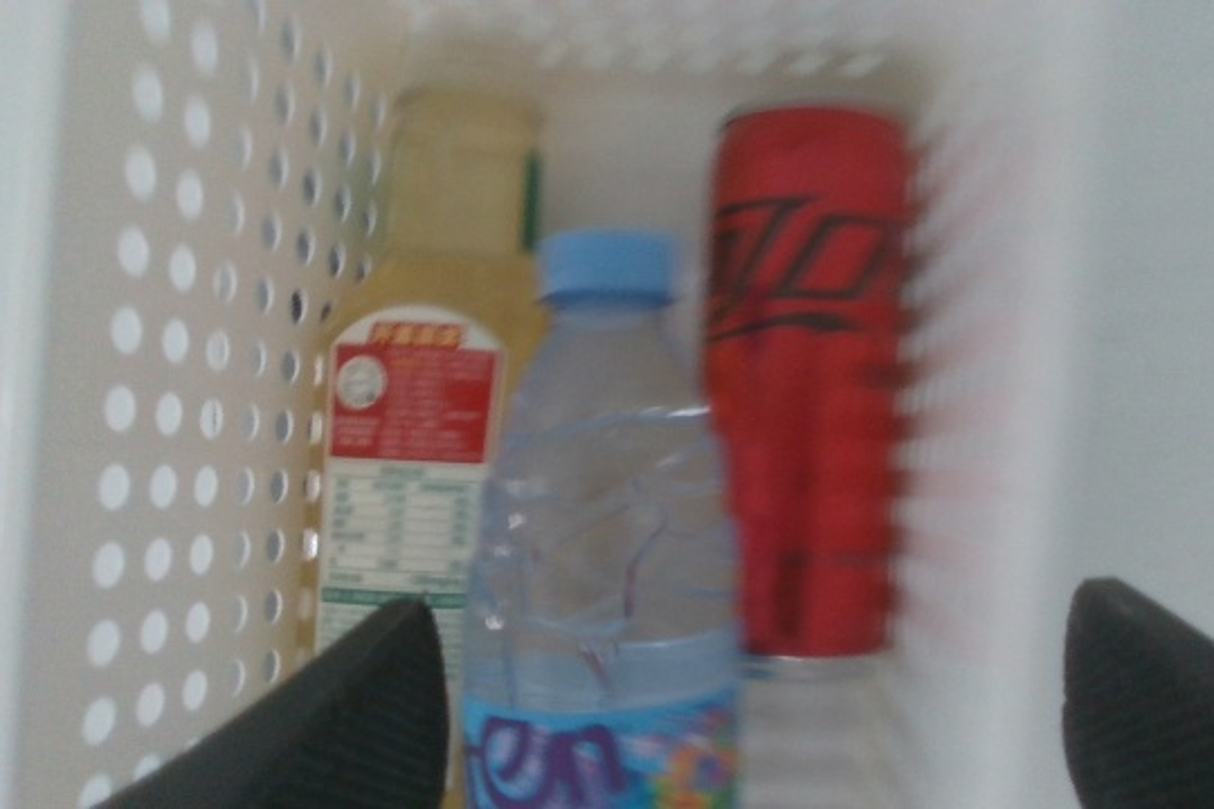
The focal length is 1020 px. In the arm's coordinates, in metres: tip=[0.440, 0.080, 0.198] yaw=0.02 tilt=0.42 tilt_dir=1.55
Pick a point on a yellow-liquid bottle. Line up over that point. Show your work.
Yellow-liquid bottle: at (417, 405)
Going straight down, the gripper lands at: (733, 569)
Error right in the picture ~ -0.078 m
Error up in the picture ~ 0.041 m
Picture right, in the arm's axes = (cos(yaw), sin(yaw)) = (cos(0.02), sin(0.02)) = (1.000, 0.020)
Picture up, in the arm's axes = (-sin(yaw), cos(yaw)) = (-0.020, 1.000)
Move = error right * picture right + error up * picture up = -0.078 * (1.000, 0.020) + 0.041 * (-0.020, 1.000) = (-0.079, 0.039) m
Target = tip + move = (0.440, 0.080) + (-0.079, 0.039) = (0.361, 0.119) m
Distance to move = sqrt((-0.079)**2 + 0.039**2) = 0.088 m
Lined up before moving (within 0.02 m)? 0.088 >= 0.02, so no
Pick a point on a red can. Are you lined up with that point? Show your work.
Red can: at (805, 360)
Going straight down, the gripper lands at: (733, 569)
Error right in the picture ~ 0.020 m
Error up in the picture ~ 0.049 m
Picture right, in the arm's axes = (cos(yaw), sin(yaw)) = (cos(0.02), sin(0.02)) = (1.000, 0.020)
Picture up, in the arm's axes = (-sin(yaw), cos(yaw)) = (-0.020, 1.000)
Move = error right * picture right + error up * picture up = 0.020 * (1.000, 0.020) + 0.049 * (-0.020, 1.000) = (0.019, 0.049) m
Target = tip + move = (0.440, 0.080) + (0.019, 0.049) = (0.459, 0.129) m
Distance to move = sqrt(0.019**2 + 0.049**2) = 0.053 m
Lined up (within 0.02 m)? 0.053 >= 0.02, so no
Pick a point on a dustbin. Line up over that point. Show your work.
Dustbin: at (136, 338)
Going straight down, the gripper lands at: (733, 569)
Error right in the picture ~ -0.117 m
Error up in the picture ~ 0.052 m
Picture right, in the arm's axes = (cos(yaw), sin(yaw)) = (cos(0.02), sin(0.02)) = (1.000, 0.020)
Picture up, in the arm's axes = (-sin(yaw), cos(yaw)) = (-0.020, 1.000)
Move = error right * picture right + error up * picture up = -0.117 * (1.000, 0.020) + 0.052 * (-0.020, 1.000) = (-0.118, 0.050) m
Target = tip + move = (0.440, 0.080) + (-0.118, 0.050) = (0.322, 0.130) m
Distance to move = sqrt((-0.118)**2 + 0.050**2) = 0.128 m
Lined up before moving (within 0.02 m)? 0.128 >= 0.02, so no
